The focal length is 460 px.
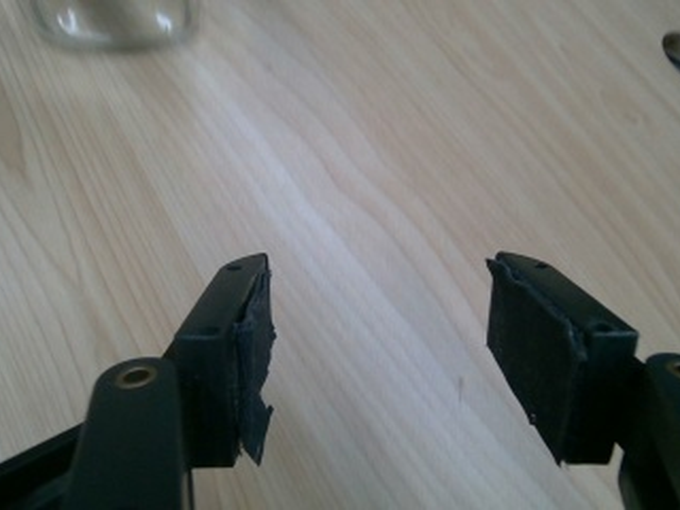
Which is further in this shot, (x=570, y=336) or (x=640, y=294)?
(x=640, y=294)

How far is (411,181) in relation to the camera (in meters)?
0.215

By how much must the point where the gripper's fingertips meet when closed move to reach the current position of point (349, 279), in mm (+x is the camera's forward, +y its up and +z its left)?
(75, -3, 5)

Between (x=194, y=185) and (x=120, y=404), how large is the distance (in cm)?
13.8

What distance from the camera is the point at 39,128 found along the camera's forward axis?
7.13 inches

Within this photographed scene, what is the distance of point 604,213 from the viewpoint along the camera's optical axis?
0.781ft

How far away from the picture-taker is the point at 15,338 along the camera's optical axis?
0.150 m

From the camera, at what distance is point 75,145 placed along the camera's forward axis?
0.596ft

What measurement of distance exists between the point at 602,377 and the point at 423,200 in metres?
0.150

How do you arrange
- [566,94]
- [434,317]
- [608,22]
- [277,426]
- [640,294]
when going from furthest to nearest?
[608,22], [566,94], [640,294], [434,317], [277,426]

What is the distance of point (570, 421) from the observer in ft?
0.238

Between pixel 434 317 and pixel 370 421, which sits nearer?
pixel 370 421

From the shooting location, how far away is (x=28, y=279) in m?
0.158

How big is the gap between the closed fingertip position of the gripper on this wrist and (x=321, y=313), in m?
0.070

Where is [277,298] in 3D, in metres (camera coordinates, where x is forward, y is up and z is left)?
(0.177, -0.017, 0.024)

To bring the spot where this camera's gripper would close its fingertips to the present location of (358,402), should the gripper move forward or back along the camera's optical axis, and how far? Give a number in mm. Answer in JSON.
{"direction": "forward", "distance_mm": 57}

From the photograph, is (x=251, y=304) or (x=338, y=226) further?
(x=338, y=226)

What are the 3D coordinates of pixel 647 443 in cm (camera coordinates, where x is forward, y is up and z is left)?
(6.4, -2.6, -4.3)

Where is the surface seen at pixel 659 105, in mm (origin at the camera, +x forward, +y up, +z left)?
(287, 94, -201)

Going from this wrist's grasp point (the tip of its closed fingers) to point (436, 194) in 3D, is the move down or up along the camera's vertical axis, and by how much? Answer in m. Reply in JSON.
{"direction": "up", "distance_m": 0.035}

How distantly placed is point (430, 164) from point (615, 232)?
10.3 centimetres

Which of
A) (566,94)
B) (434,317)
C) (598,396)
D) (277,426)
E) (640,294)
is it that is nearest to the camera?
(598,396)

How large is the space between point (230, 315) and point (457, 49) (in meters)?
0.241

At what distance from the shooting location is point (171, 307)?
0.543 ft

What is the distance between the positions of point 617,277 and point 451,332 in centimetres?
9.8

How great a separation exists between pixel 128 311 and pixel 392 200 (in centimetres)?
11.7

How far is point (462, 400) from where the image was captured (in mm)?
179
